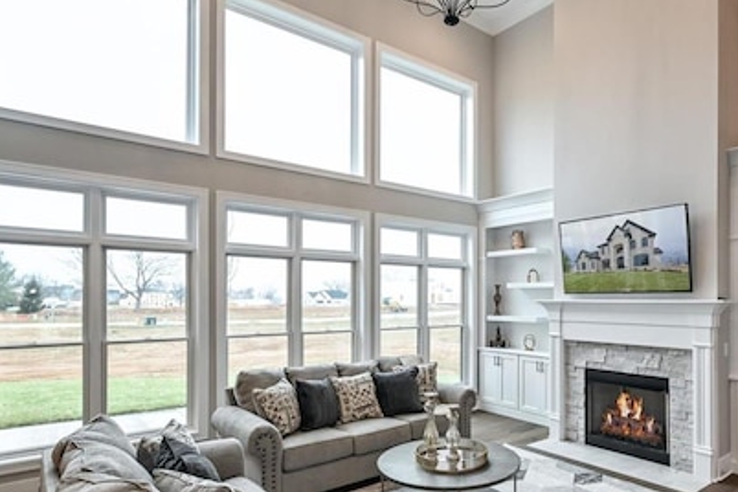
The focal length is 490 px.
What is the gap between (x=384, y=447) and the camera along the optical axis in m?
4.16

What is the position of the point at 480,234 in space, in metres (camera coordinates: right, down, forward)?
(1.68, -0.16, 7.14)

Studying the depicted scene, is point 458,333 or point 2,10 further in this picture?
point 458,333

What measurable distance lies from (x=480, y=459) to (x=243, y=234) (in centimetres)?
341

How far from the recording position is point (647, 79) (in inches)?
181

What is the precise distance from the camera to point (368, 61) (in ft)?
20.8

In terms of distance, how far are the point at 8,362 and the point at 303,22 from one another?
4.34 m

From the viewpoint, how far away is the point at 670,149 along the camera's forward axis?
14.2 feet

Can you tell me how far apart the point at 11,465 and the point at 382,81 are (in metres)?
5.40

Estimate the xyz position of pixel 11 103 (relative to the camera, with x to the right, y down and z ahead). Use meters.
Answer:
(-2.74, -1.08, 4.60)

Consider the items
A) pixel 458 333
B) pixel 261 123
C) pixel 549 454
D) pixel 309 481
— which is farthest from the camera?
pixel 458 333

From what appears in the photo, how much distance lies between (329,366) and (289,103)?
2.98 metres

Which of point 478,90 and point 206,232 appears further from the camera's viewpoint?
point 478,90

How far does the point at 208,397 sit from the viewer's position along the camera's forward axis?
4937mm

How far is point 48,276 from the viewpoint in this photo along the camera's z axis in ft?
15.0

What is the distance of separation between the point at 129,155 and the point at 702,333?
5.29m

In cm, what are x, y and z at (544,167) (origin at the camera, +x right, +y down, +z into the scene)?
(242, -105, 654)

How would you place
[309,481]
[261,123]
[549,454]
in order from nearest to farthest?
[309,481] < [549,454] < [261,123]

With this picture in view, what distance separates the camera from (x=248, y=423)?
12.6 ft

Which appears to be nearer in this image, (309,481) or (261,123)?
(309,481)

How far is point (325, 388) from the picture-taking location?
14.4 feet

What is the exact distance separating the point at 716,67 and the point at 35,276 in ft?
19.7

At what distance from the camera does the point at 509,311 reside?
6801 millimetres
